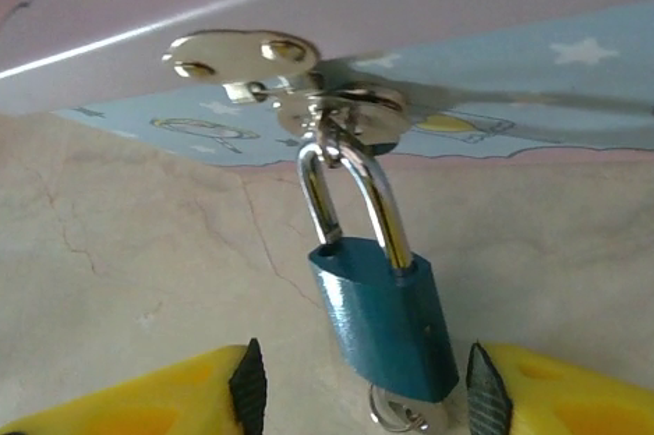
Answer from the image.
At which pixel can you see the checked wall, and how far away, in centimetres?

Checked wall not visible.

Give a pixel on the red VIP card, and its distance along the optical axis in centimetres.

No red VIP card in this image.

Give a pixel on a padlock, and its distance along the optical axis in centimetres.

(382, 310), 8.9 cm

